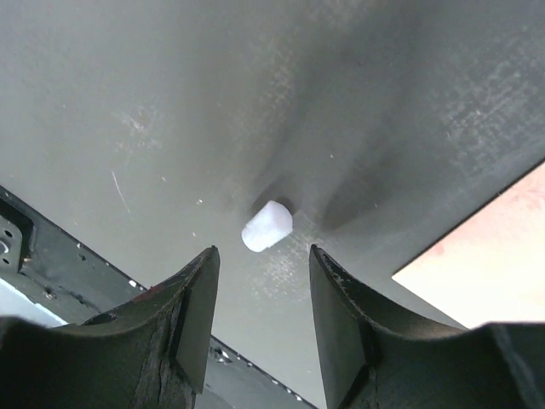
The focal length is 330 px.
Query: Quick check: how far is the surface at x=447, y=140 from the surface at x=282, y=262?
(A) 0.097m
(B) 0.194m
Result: A
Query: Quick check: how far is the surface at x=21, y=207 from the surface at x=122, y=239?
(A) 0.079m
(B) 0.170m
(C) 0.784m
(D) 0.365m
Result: A
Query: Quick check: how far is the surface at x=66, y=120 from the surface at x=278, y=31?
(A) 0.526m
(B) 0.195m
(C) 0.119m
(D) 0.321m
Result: C
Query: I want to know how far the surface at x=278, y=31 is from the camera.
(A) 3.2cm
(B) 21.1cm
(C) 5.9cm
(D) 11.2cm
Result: D
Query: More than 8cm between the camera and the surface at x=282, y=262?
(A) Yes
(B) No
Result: A
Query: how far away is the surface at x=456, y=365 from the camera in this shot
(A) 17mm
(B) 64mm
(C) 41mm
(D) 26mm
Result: C
